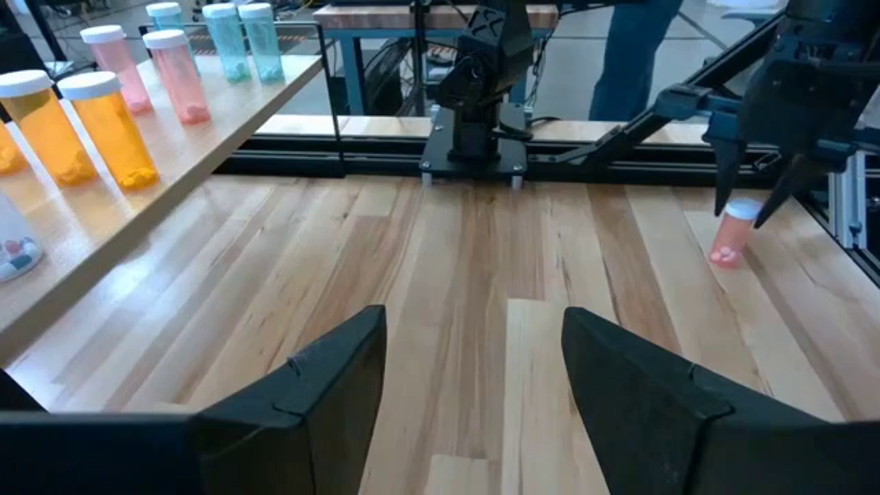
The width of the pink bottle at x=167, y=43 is 2.5 cm.
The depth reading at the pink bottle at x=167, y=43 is 31.1 cm.
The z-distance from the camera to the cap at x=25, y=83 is 23.9 cm.
